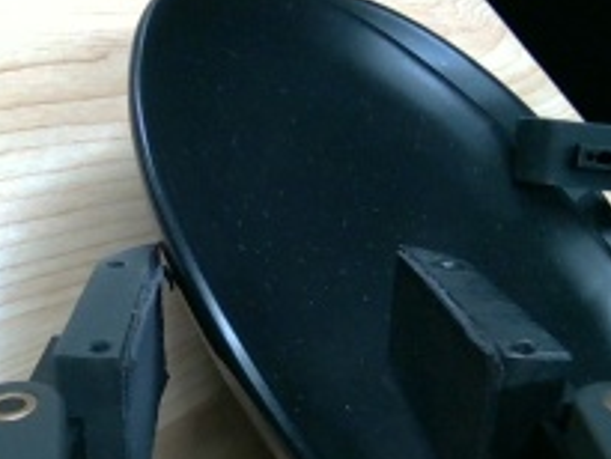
So how far away from us is pixel 25,76 in this picture, in metres? Round it. Return JSON.
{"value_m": 0.19}

What distance separates pixel 78,93 from the camera, in metres? Round it. Return JSON.
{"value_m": 0.20}

If you stretched a string from pixel 540,198 straight to pixel 70,76, how long would it be, in metres? Round it. Return JSON.
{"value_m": 0.17}

Of pixel 90,129 and pixel 555,102, which one is farther from the camera? Return JSON.
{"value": "pixel 555,102"}

How far is pixel 90,129 away from pixel 579,314, in metres? Round it. Return JSON.
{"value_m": 0.18}

How far is pixel 70,76 from me, looking through this camera, in metres? Round it. Return JSON.
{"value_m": 0.20}

Looking at this photo, what's the depth of pixel 540,198, in metres? Round it. Return JSON.
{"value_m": 0.25}

